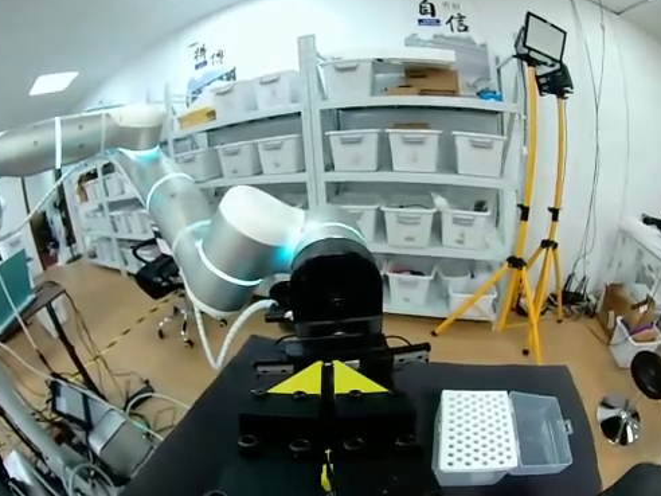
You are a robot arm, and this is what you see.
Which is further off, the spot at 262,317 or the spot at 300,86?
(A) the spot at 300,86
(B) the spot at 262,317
(B)
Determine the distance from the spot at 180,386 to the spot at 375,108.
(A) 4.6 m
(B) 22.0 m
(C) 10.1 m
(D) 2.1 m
(D)
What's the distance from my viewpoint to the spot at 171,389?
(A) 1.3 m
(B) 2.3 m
(A)
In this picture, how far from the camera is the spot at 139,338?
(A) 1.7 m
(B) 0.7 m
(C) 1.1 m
(A)
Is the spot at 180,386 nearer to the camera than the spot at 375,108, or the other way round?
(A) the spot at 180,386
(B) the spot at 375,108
(A)
